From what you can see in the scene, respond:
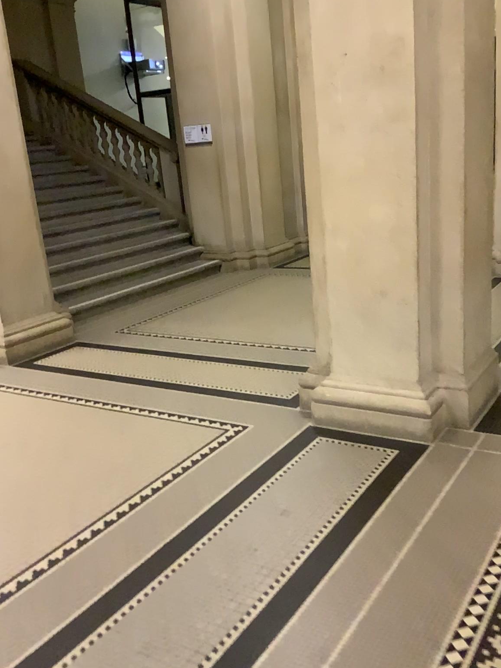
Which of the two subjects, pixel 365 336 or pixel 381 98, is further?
pixel 365 336

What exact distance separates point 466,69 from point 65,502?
284cm

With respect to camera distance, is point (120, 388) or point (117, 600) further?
point (120, 388)

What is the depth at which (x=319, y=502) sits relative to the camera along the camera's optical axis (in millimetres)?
3107

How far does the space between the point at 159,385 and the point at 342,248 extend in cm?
181

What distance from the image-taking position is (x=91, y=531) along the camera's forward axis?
305 cm

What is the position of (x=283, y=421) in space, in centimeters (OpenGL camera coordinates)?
(20, -52, -410)

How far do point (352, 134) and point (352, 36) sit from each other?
1.48ft

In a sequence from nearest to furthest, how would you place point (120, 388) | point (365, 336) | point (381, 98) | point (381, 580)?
1. point (381, 580)
2. point (381, 98)
3. point (365, 336)
4. point (120, 388)

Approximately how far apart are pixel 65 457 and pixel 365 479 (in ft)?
5.47

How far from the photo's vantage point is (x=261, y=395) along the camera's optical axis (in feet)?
14.9

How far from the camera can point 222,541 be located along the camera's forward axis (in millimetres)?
2874

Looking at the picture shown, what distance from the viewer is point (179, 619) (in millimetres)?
2415

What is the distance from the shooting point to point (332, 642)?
2.23 metres

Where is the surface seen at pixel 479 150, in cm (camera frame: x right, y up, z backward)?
(122, 98, -366)

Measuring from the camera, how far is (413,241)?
3542mm

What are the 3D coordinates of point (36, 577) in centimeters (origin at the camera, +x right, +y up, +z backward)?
(-85, -96, -274)

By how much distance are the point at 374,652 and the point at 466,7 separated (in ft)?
9.26

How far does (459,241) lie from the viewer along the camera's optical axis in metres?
3.64

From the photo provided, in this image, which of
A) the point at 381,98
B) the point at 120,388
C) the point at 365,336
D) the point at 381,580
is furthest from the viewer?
the point at 120,388

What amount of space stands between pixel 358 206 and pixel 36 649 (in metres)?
2.45

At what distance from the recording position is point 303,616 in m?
2.37
